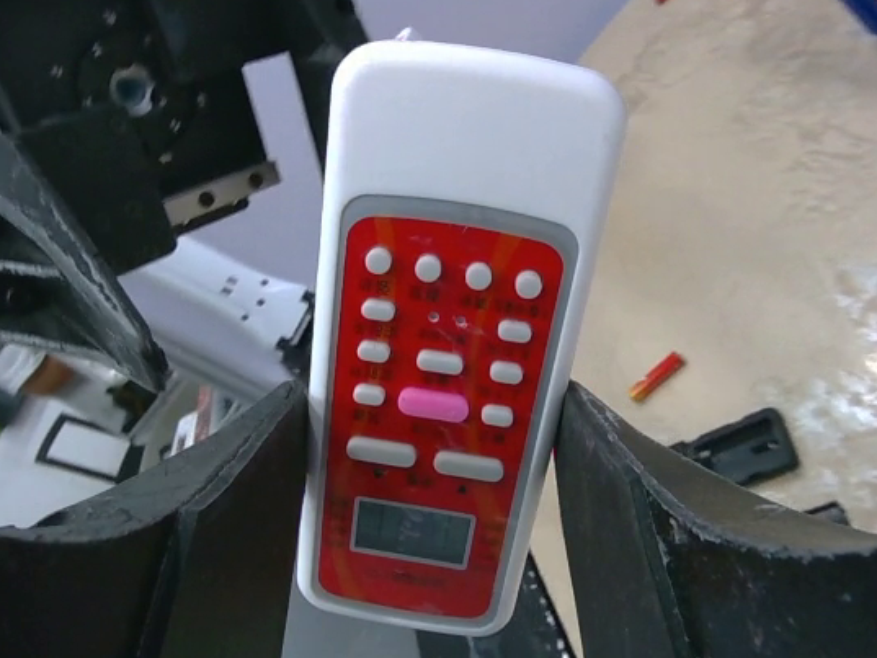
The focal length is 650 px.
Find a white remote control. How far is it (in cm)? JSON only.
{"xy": [476, 155], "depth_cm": 11.3}
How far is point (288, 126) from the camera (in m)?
0.768
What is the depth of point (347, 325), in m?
0.126
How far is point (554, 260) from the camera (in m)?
0.119
